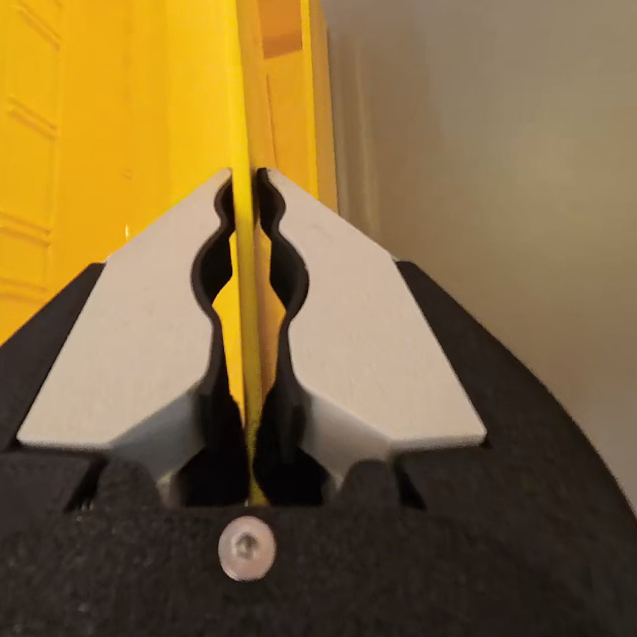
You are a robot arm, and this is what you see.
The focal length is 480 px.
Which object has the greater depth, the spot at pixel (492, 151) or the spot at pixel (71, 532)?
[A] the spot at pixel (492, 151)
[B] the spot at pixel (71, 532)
A
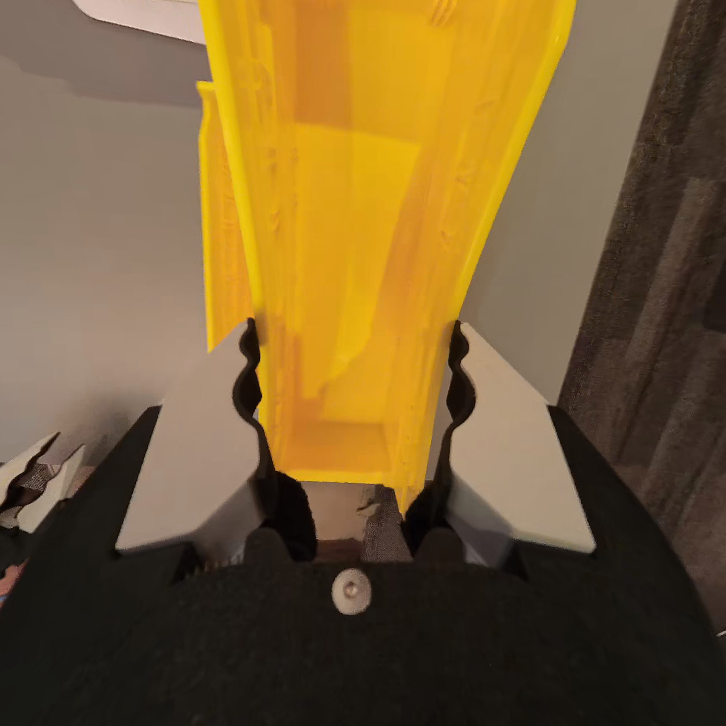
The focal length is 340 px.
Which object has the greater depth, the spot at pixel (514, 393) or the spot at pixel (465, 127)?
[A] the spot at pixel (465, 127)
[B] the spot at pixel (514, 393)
A
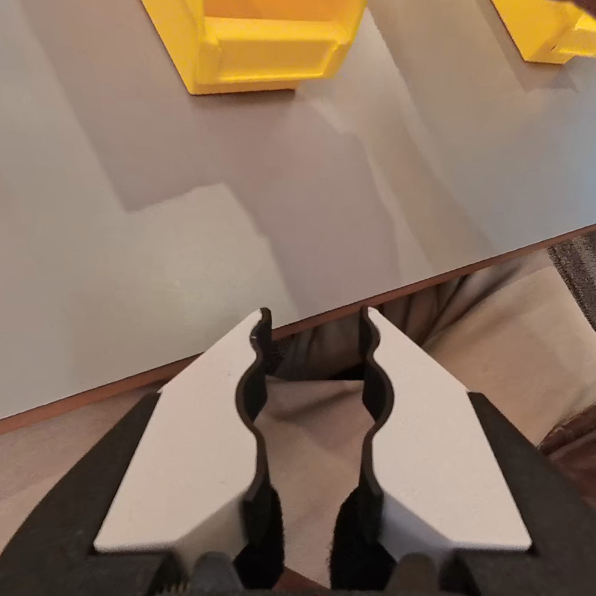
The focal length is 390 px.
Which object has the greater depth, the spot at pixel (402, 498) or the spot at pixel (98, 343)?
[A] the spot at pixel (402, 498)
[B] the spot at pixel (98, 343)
B
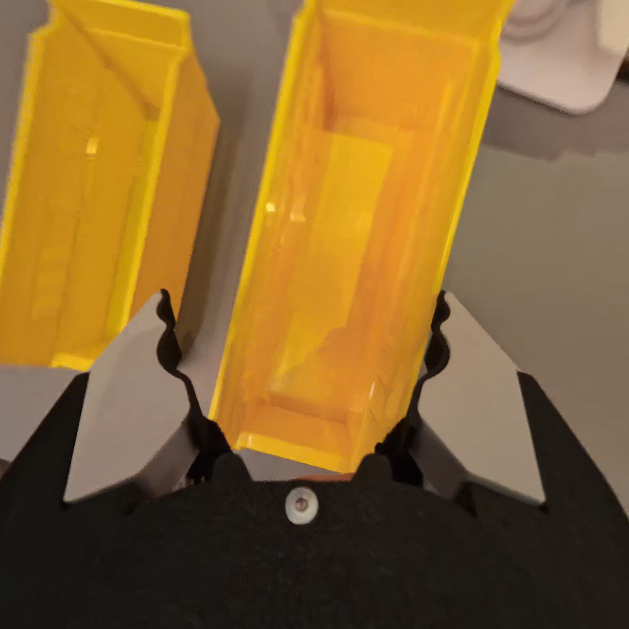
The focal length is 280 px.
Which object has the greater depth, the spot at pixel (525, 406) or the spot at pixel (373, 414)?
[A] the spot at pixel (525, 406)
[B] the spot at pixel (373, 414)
B
